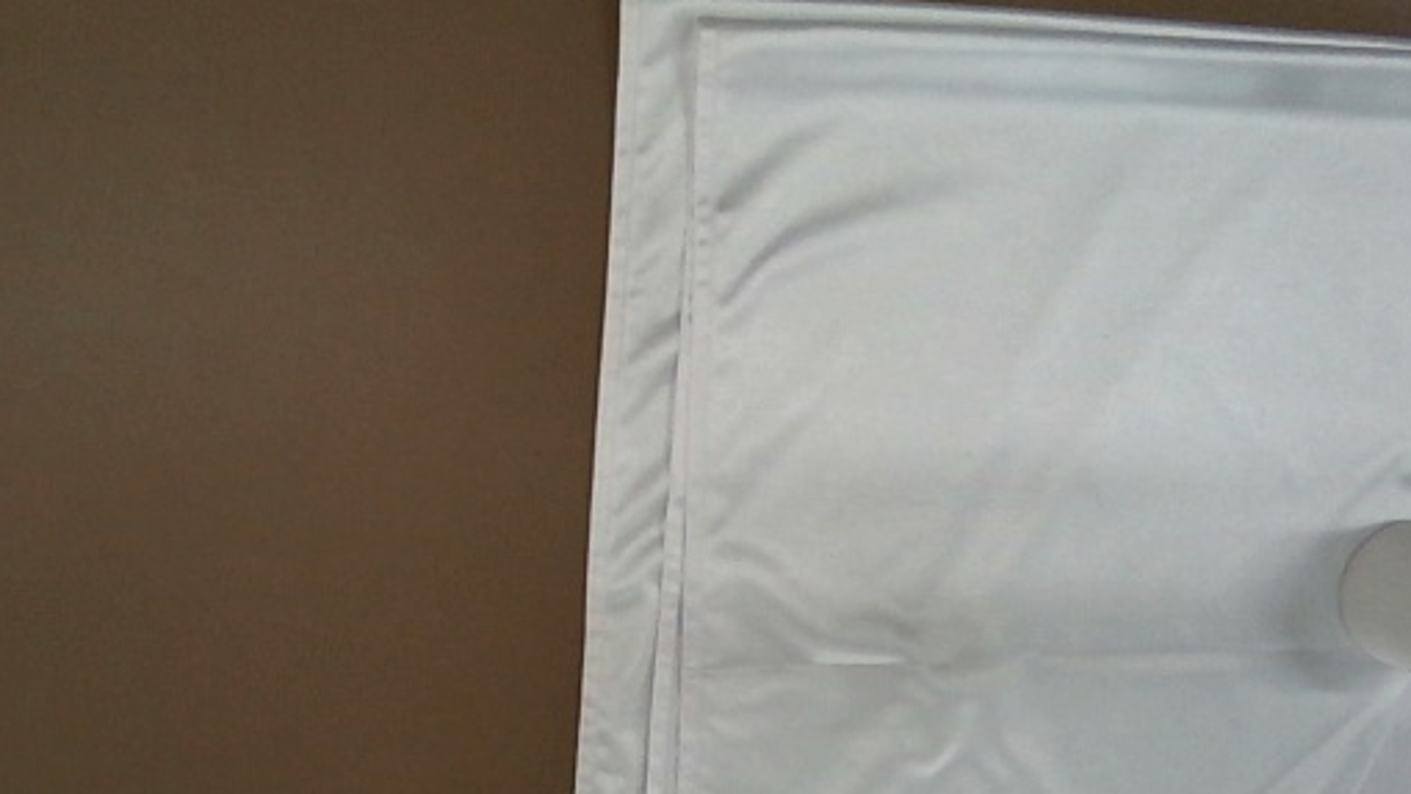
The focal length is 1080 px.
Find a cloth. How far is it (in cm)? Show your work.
Position in the image: (1038, 341)
Opposite edges: (590, 561), (1343, 561)
Size in the image = 1343 - 590 = 753 px
Actual size ≈ 44.2 cm
Distance from the camera = focal length * actual size / size in the image = 1080 * 44.2 / 753 = 63.4 cm
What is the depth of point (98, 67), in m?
0.56
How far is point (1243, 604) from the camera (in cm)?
62.4
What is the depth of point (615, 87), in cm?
57.6
